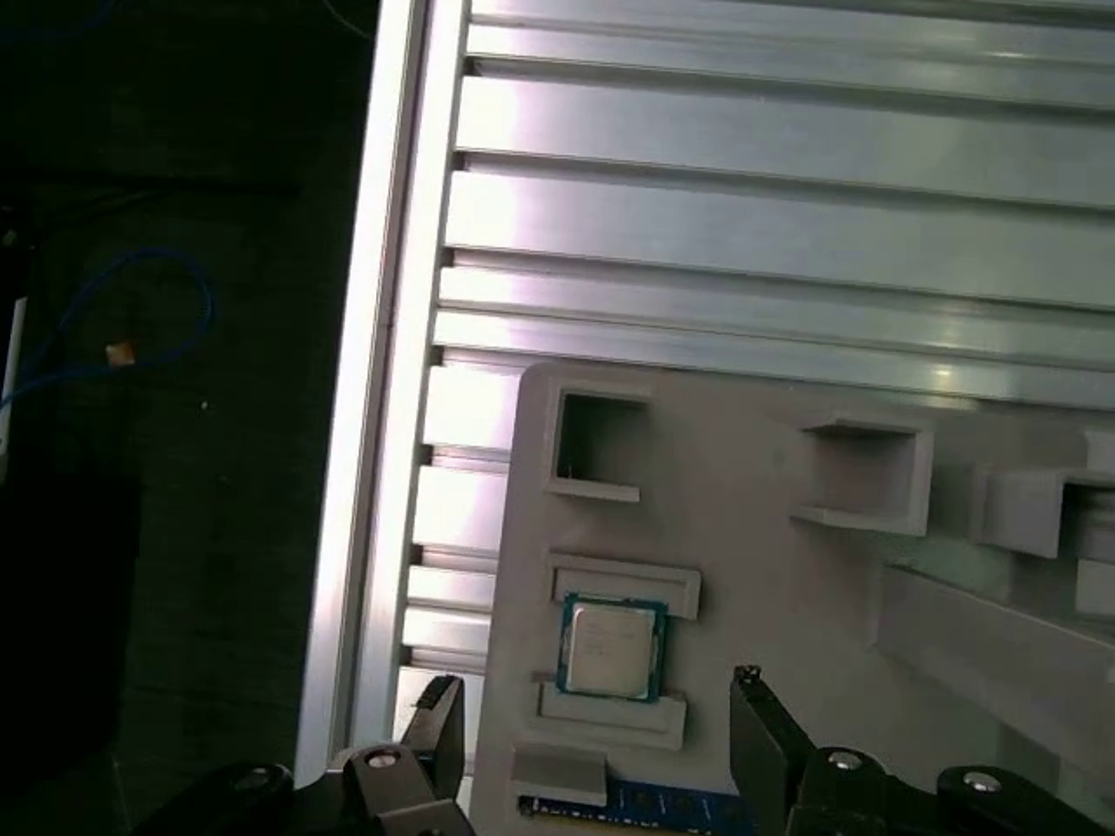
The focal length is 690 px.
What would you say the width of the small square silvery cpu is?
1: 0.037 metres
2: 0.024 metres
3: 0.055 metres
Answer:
1
